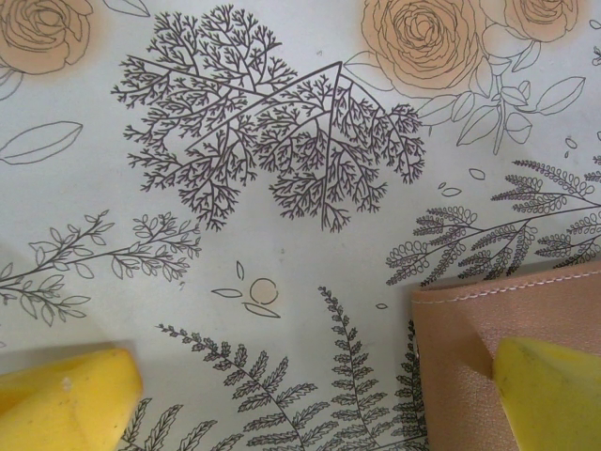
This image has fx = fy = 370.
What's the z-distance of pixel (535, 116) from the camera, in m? 0.114
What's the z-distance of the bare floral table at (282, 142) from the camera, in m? 0.101
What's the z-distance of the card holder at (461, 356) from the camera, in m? 0.096
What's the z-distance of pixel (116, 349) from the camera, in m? 0.090
